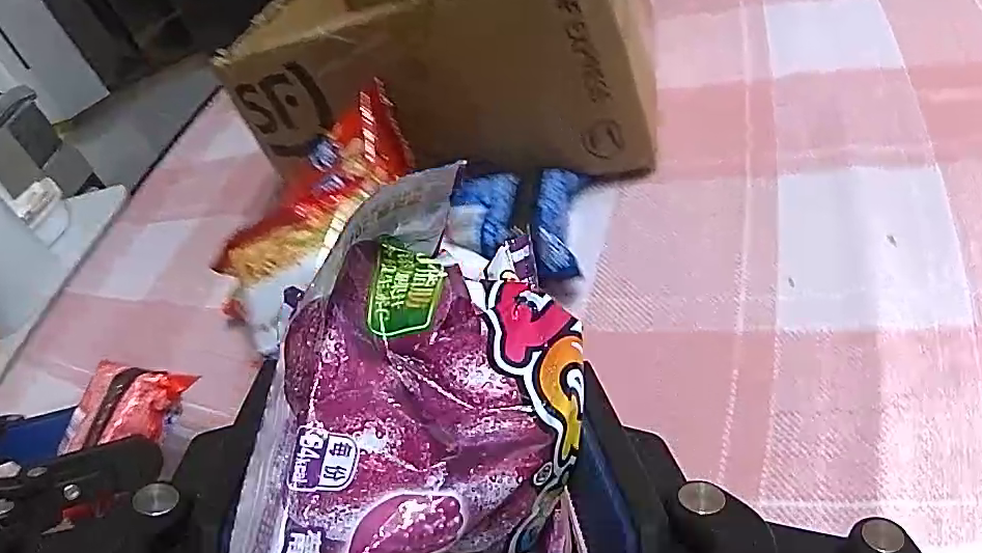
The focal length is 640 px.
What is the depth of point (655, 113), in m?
0.31
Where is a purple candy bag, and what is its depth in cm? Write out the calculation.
Pixel: (407, 426)
Edge pixels: (268, 411), (583, 402)
Size in pixels = √((583 − 268)² + (411 − 402)²) = 315 px
Physical size ≈ 5.1 cm
Depth = focal length × physical size ÷ size in pixels = 640 × 5.1 ÷ 315 = 10.4 cm
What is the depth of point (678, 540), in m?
0.07
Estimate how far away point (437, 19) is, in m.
0.27
